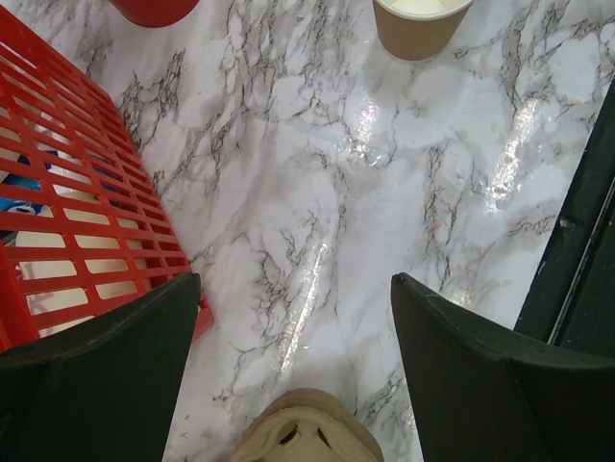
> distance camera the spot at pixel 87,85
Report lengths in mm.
334
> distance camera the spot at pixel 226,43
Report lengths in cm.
36.6
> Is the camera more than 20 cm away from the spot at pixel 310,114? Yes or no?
Yes.
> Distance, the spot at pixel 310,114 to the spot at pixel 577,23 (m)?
0.238
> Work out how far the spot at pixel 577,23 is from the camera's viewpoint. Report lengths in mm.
316
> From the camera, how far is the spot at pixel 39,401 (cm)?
6.3
